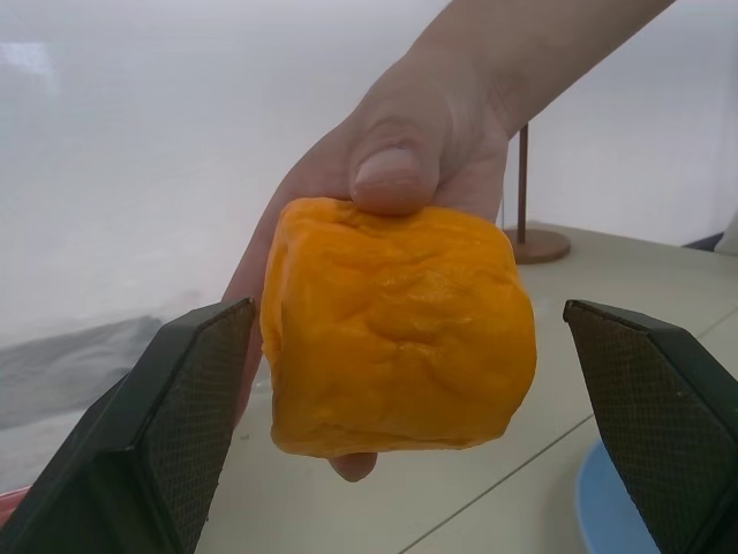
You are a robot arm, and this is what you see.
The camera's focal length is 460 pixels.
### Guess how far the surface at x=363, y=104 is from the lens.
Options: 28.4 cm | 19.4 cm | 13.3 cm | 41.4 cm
13.3 cm

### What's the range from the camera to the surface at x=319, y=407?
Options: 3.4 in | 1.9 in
3.4 in

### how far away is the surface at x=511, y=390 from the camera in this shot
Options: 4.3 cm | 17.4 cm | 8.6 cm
8.6 cm

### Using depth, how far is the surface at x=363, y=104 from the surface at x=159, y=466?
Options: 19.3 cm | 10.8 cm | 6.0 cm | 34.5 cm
10.8 cm

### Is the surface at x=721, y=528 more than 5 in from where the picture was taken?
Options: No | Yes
No

